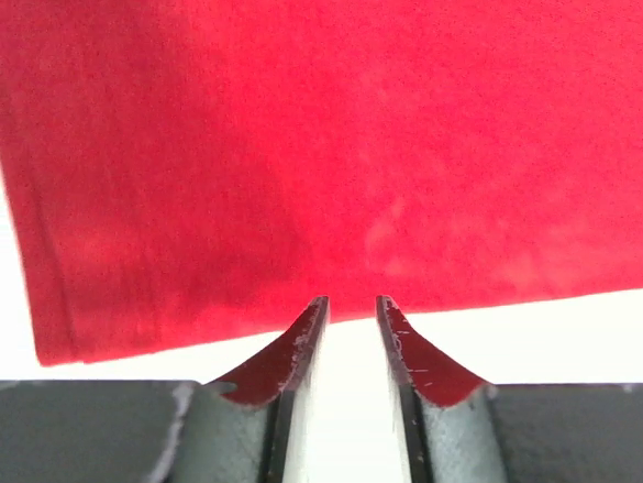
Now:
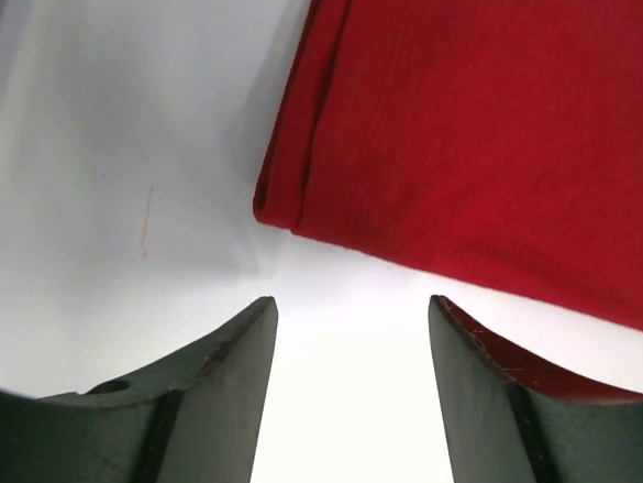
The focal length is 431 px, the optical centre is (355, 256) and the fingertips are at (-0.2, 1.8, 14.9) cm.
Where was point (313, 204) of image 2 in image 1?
[88, 336]
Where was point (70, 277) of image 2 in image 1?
out of view
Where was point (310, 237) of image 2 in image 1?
[107, 359]
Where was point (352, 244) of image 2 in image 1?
[155, 348]
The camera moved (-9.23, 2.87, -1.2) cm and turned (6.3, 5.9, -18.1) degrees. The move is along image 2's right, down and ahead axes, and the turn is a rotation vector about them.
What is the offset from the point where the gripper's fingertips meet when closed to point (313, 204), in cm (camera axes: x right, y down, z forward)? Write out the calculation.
In image 1: (88, 336)
Lens distortion: small
With the camera's turn undone = (88, 336) rotated by (-6.3, -5.9, 18.1) degrees = (-3, 290)
Disparity in x = -3 - 313 = -316 px
Pixels from centre = -3 - 355 = -358 px
Depth = (focal length * move right - pixels from centre * move ahead) / disparity = (431 * (-9.23) - (-358) * (-1.2)) / (-316) = (-3978.13 - 429.6) / (-316) = -4407.73 / (-316) = 13.9 cm
Right of the camera = (x - centre x) * depth / focal length = (313 - 355) * 13.9 / 431 = -1.4 cm
Down from the camera = (y - centre y) * depth / focal length = (204 - 256) * 13.9 / 431 = -1.7 cm
From the fingertips = (right, down, depth) - fingertips = (-1.4, -1.7, 13.9) - (-0.2, 1.8, 14.9) = (-1.2, -3.5, -1.0) cm
Between the fingers? no
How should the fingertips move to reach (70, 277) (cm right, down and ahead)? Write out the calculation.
In image 1: out of view, so can't triangulate
Depth by eye: about 14.7 cm
Right of the camera = (x - centre x) * depth / focal length = (70 - 355) * 14.7 / 431 = -9.7 cm
Down from the camera = (y - centre y) * depth / focal length = (277 - 256) * 14.7 / 431 = 0.7 cm
From the fingertips = (right, down, depth) - fingertips = (-9.7, 0.7, 14.7) - (-0.2, 1.8, 14.9) = (-9.5, -1.1, -0.2) cm
Between the fingers? no
